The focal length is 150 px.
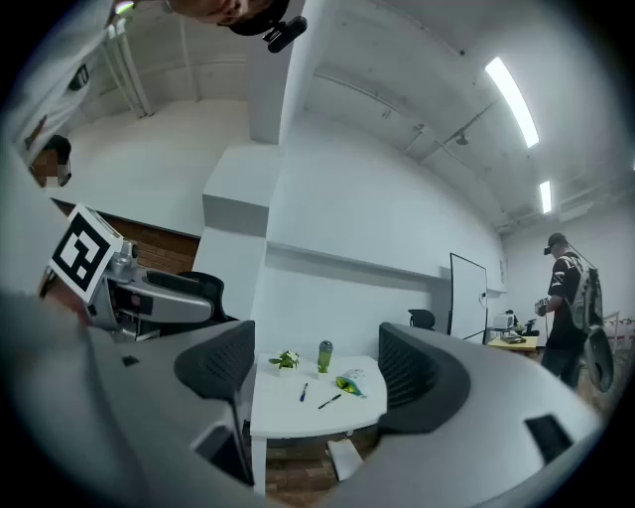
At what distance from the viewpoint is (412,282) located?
1.32 metres

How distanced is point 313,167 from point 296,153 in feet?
0.64

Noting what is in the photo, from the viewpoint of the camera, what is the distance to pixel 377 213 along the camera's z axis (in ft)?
3.87

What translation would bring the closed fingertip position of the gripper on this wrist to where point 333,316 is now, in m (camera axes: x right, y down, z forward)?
(0.137, 0.434, 0.953)

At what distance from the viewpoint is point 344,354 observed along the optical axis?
1.01 meters

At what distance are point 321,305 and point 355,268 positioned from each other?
0.40 meters

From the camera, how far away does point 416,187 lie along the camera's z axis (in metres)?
1.45

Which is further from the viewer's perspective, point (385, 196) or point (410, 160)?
point (410, 160)

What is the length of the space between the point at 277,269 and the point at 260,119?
993 mm

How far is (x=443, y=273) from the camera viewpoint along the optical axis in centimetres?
126.9

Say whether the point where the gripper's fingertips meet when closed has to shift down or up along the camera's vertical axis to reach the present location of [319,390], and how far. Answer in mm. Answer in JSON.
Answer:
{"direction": "down", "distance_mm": 566}

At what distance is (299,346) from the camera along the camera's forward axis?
94.4cm

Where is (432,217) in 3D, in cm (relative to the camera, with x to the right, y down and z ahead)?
(128.7, -36.8, 140.5)

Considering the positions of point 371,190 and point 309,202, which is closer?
point 309,202

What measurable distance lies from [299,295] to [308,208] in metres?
0.61

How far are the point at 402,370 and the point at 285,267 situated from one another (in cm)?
102.9

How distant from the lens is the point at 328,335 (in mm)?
1015

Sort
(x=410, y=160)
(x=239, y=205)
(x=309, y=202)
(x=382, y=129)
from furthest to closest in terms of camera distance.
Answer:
(x=410, y=160), (x=382, y=129), (x=309, y=202), (x=239, y=205)

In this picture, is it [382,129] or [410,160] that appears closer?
[382,129]

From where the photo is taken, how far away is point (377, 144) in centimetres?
144.5

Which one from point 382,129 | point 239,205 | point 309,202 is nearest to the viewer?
point 239,205

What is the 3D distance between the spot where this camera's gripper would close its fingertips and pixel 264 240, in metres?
0.83

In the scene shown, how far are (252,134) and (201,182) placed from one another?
0.50 meters

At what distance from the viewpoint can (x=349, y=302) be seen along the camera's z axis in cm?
111.3

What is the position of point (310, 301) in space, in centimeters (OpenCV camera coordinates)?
(-4.5, 36.1, 104.1)

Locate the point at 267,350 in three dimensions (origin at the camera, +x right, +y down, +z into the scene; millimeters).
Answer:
(-334, 682, 884)

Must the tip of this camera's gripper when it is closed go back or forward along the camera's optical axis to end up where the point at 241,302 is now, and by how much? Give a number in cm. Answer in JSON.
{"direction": "forward", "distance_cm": 65.2}
